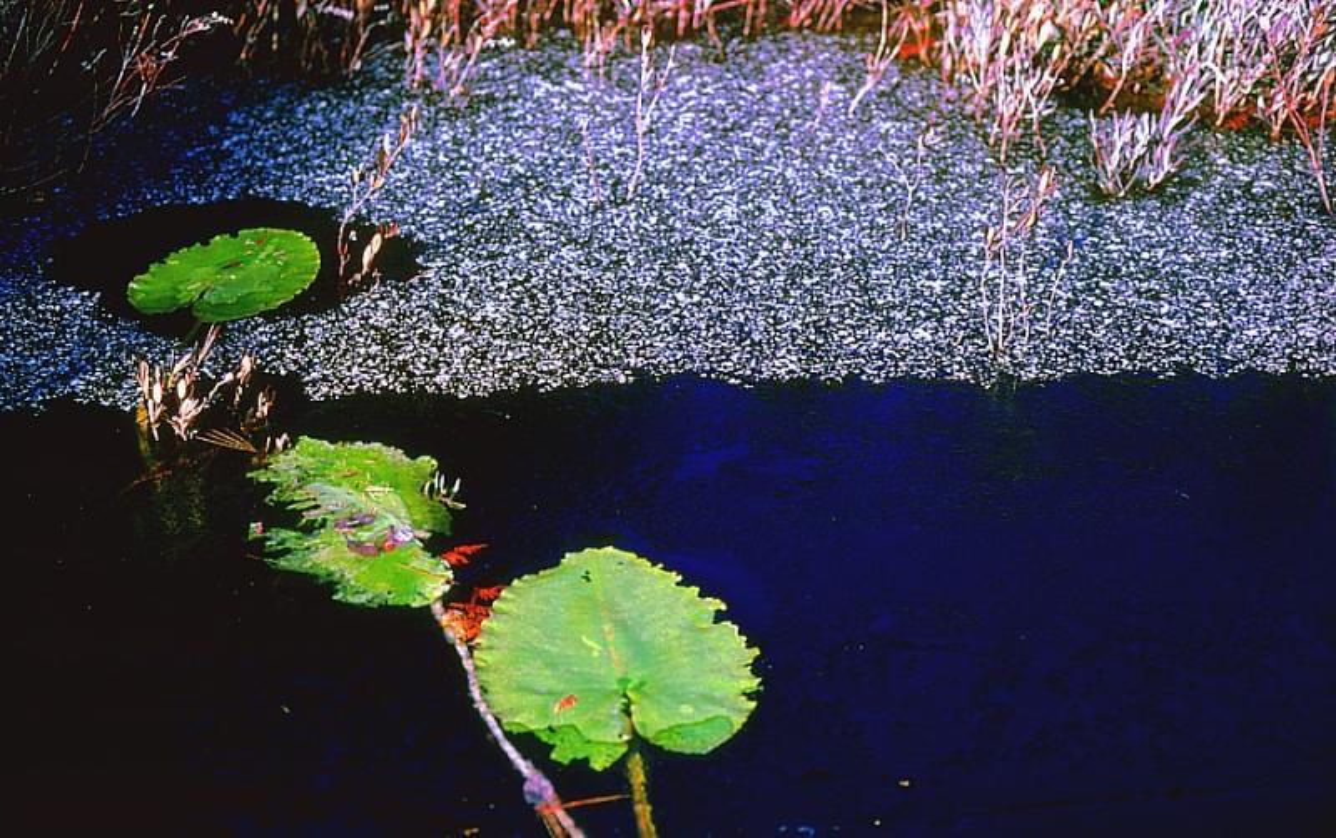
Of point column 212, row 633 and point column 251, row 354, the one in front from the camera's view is point column 212, row 633.
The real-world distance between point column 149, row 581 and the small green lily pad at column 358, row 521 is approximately 0.18m.
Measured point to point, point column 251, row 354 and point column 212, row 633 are 0.38m apart.
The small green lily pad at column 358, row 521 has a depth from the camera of 1.78m.
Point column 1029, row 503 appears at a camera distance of 1.82m.
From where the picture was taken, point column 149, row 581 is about 1.73m away.
